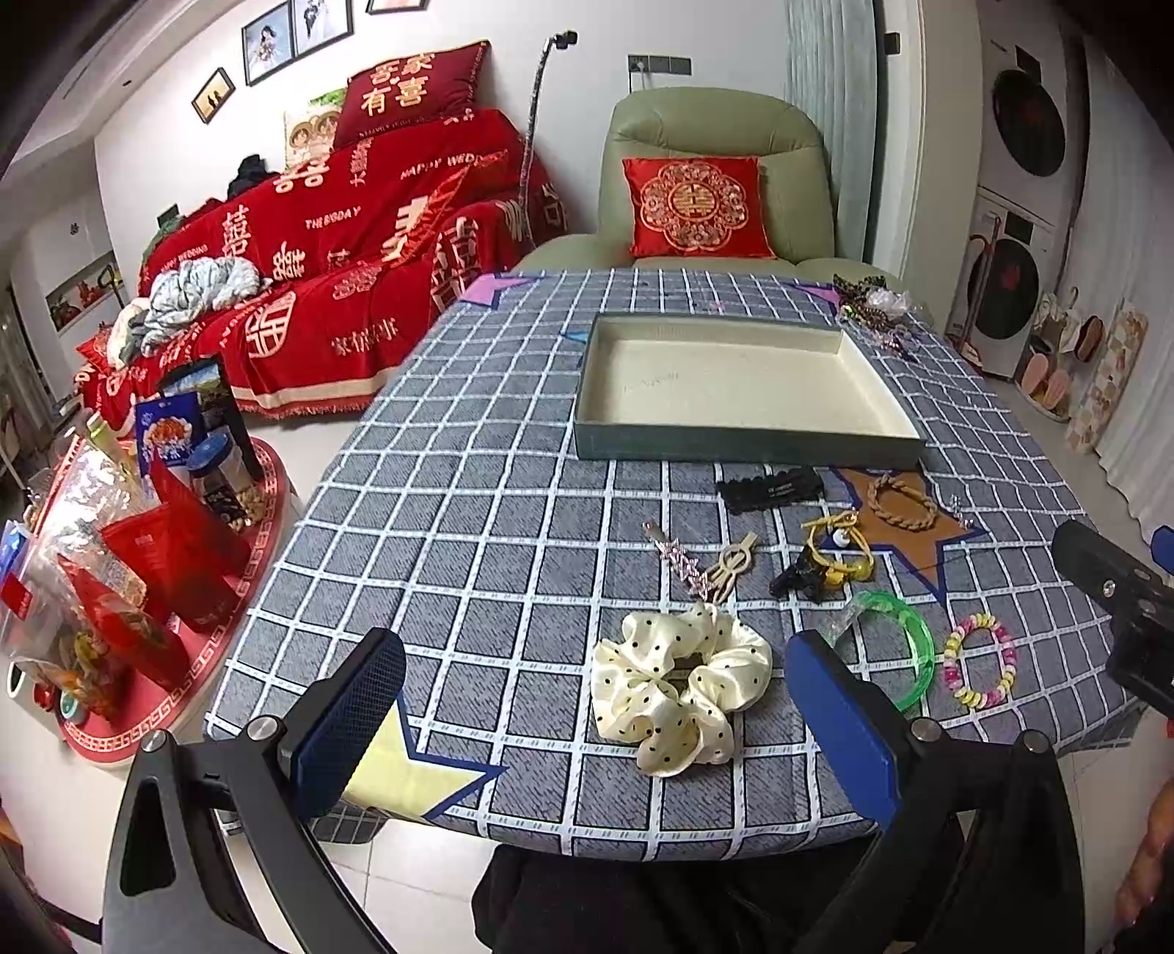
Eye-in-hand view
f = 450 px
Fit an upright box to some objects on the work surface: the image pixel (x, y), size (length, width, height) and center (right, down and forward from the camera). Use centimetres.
1. polka dot scrunchie: [670, 690]; [9.2, 7.5, 5.3]; [4.8, 9.4, 18.7] cm

